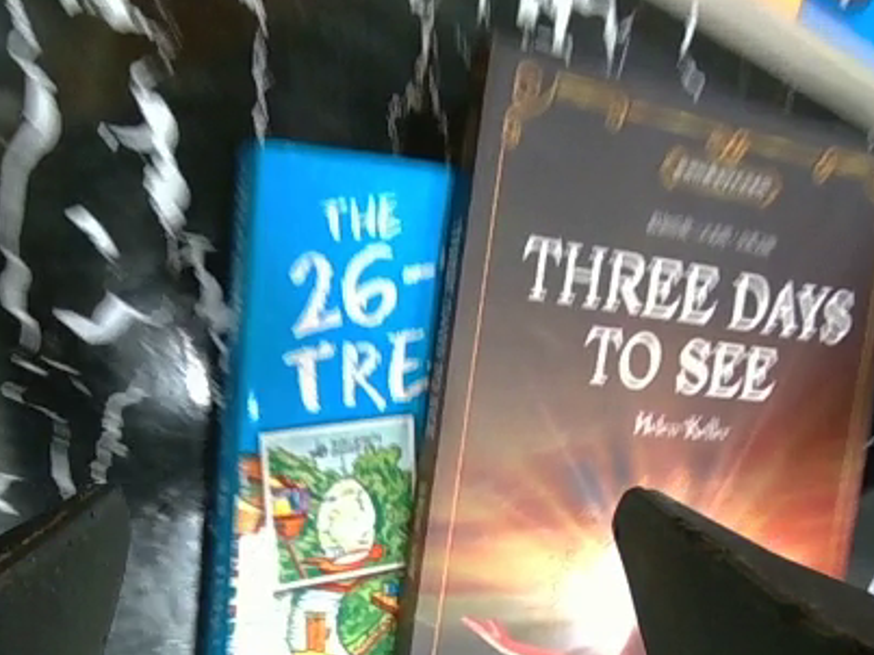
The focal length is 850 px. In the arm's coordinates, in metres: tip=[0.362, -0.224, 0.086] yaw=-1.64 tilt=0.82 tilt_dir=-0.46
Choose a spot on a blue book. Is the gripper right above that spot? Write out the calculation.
Blue book: at (309, 519)
Going straight down, the gripper lands at: (296, 452)
Offset right in the picture ≈ 0.003 m
Offset up in the picture ≈ -0.017 m
Picture right, in the arm's axes = (cos(yaw), sin(yaw)) = (cos(-1.64), sin(-1.64)) = (-0.069, -0.998)
Picture up, in the arm's axes = (-sin(yaw), cos(yaw)) = (0.998, -0.069)
Move = offset right × picture right + offset up × picture up = 0.003 × (-0.069, -0.998) + (-0.017) × (0.998, -0.069) = (-0.017, -0.002) m
Target = tip + move = (0.362, -0.224) + (-0.017, -0.002) = (0.345, -0.226) m
Distance to move = √((-0.017)² + (-0.002)²) = 0.017 m
Lined up (within 0.02 m)? 0.017 < 0.02, so yes
